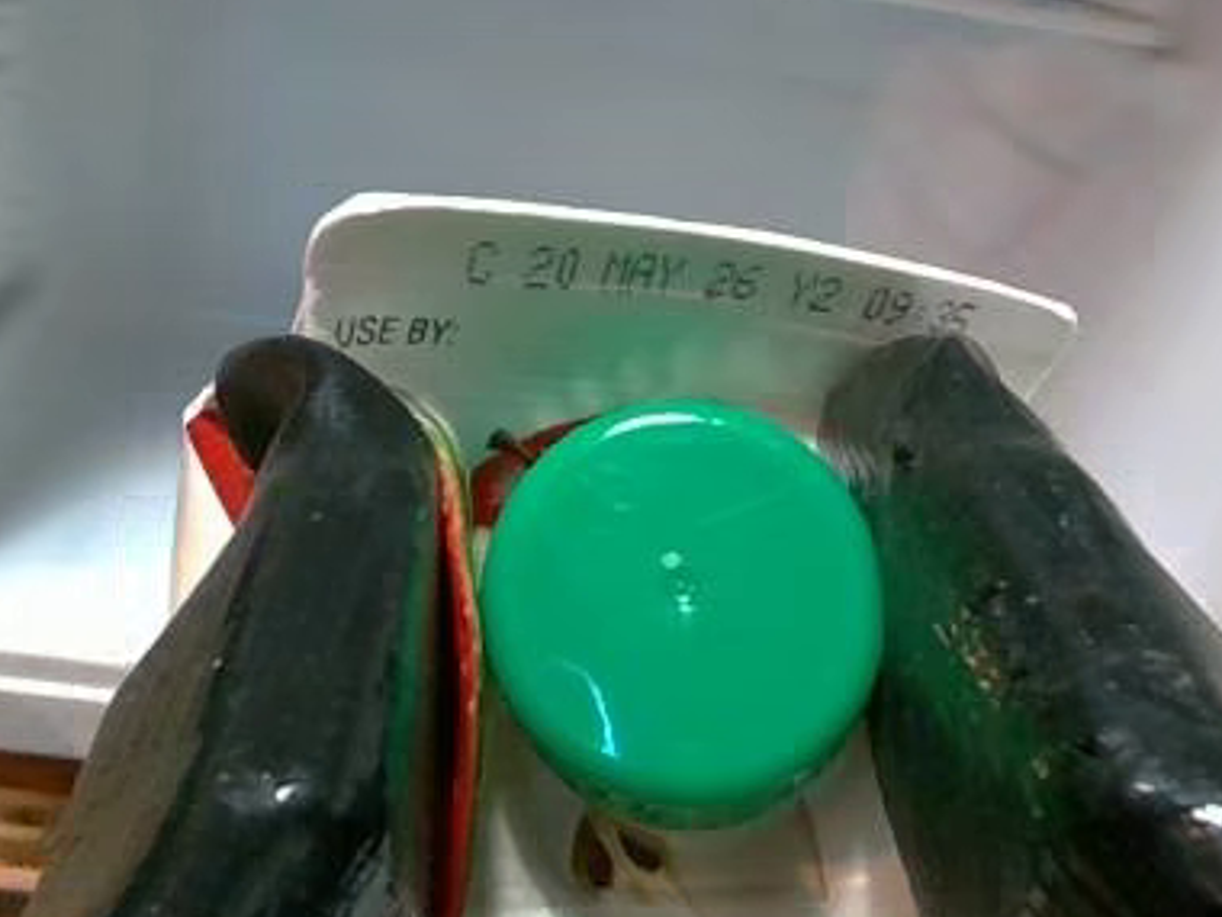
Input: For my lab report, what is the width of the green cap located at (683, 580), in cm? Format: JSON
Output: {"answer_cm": 2.6}
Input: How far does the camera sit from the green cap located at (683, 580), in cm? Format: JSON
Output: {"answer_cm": 8.2}
